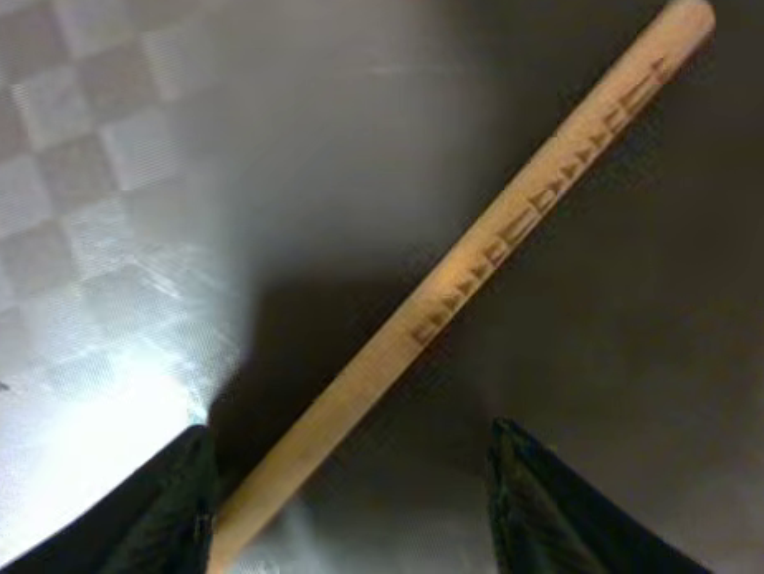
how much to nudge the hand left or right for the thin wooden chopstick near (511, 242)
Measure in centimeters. right 3.0 centimeters
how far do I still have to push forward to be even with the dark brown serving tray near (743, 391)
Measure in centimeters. 0.9 centimeters
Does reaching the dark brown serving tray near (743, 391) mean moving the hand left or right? right
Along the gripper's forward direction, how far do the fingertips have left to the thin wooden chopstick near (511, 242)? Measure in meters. 0.015 meters
